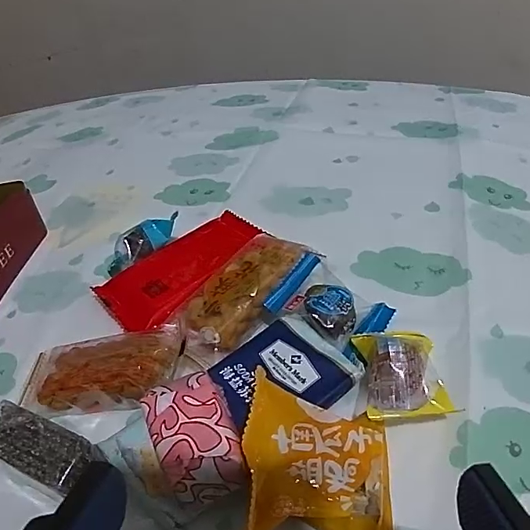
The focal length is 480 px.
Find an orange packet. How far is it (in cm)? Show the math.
Location: (317, 467)
Edges: (243, 452), (388, 481)
Size in the image = √((388 - 243)² + (481 - 452)²) = 148 px
True size ≈ 5.5 cm
Depth = focal length × true size / size in the image = 480 × 5.5 / 148 = 17.8 cm
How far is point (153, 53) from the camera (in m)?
1.163
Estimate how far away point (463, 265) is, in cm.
28.1
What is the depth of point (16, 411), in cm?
19.7
